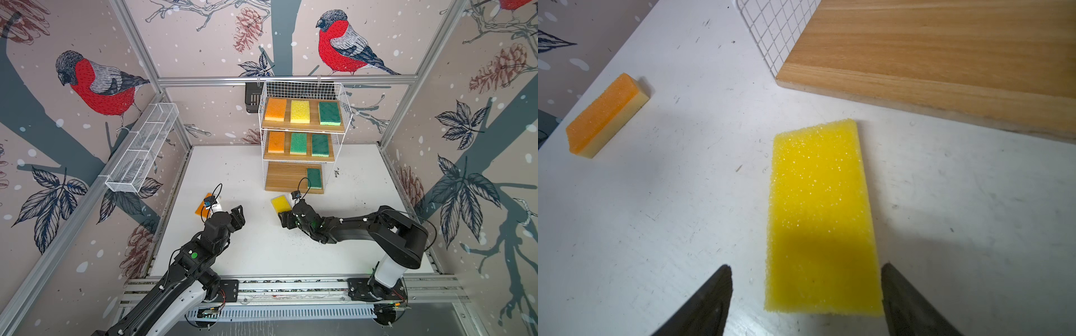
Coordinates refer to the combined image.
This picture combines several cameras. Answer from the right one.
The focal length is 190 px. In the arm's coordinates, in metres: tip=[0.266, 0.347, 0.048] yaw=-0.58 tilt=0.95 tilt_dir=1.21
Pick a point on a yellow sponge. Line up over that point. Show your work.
Yellow sponge: at (822, 215)
Where the gripper would land: (810, 272)
Offset right in the picture ≈ 0.007 m
Offset up in the picture ≈ 0.029 m
Picture right, in the arm's axes = (cos(yaw), sin(yaw)) = (cos(-0.58), sin(-0.58)) = (0.836, -0.548)
Picture up, in the arm's axes = (-sin(yaw), cos(yaw)) = (0.548, 0.836)
Move = offset right × picture right + offset up × picture up = 0.007 × (0.836, -0.548) + 0.029 × (0.548, 0.836) = (0.022, 0.020) m
Goal = tip + move = (0.266, 0.347) + (0.022, 0.020) = (0.288, 0.367) m
Distance to move = √(0.022² + 0.020²) = 0.030 m
Lined up before the move (within 0.02 m)? 0.030 ≥ 0.02, so no
